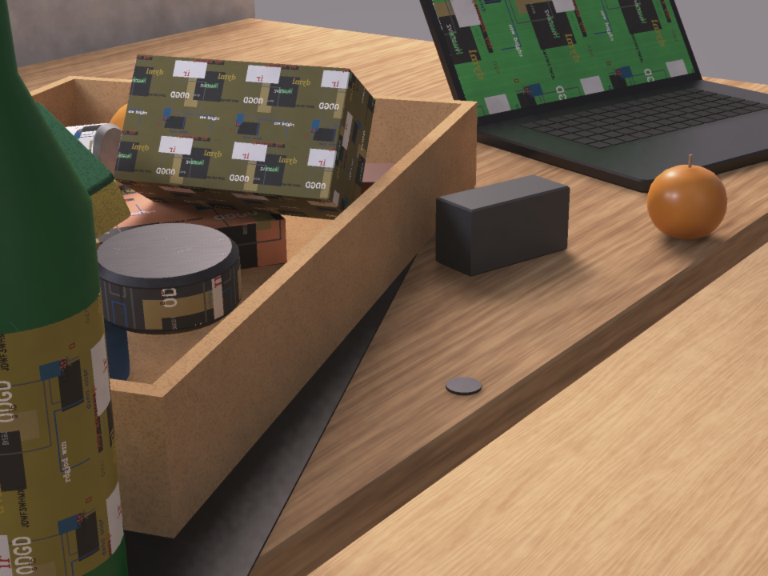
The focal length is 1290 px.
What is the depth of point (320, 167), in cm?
88.1
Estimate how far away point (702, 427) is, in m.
2.689
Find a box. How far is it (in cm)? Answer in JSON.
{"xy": [246, 135], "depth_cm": 90.0}
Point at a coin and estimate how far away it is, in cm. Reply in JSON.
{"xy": [463, 386], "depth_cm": 76.8}
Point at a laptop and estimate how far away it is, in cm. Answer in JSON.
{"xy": [594, 87], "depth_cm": 139.5}
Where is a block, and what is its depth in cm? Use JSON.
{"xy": [502, 224], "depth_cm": 94.3}
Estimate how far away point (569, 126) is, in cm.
129.4
